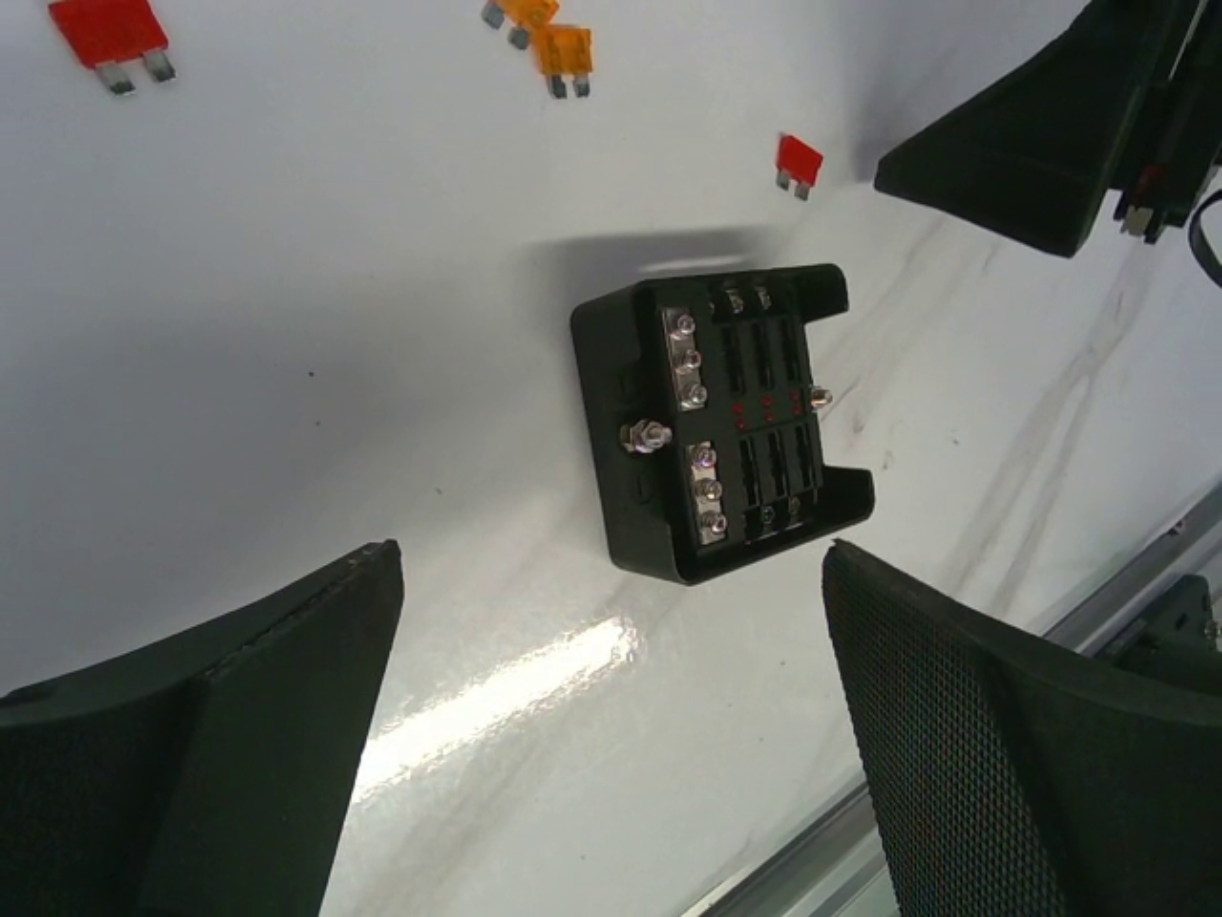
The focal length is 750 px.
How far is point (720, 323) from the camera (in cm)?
22.2
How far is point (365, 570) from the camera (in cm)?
13.0
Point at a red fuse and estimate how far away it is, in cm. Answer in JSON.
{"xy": [799, 163], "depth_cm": 27.5}
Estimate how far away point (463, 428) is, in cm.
20.8
